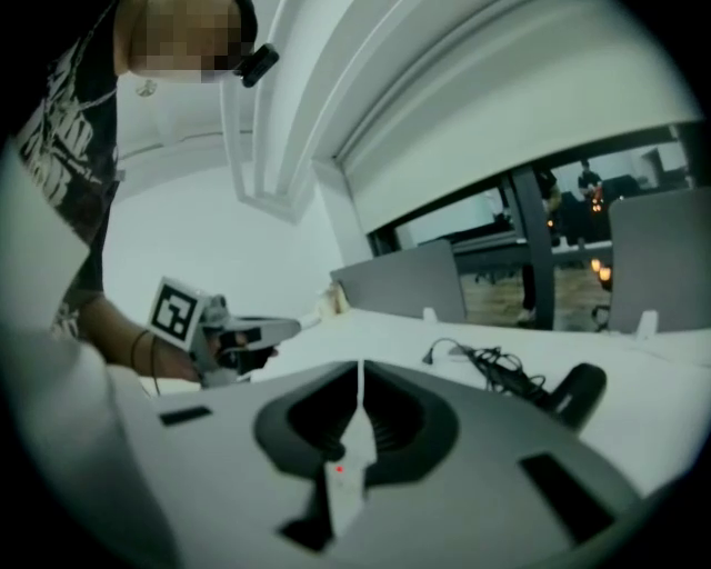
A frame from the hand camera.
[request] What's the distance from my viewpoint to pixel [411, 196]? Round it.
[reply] 73 cm.
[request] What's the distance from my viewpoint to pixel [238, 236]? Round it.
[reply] 142 cm.
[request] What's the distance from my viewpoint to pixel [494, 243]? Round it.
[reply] 55 cm.
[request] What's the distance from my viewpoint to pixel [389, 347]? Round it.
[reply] 47 cm.
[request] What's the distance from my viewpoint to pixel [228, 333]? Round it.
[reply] 16 cm.
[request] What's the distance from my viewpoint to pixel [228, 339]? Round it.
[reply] 16 cm.
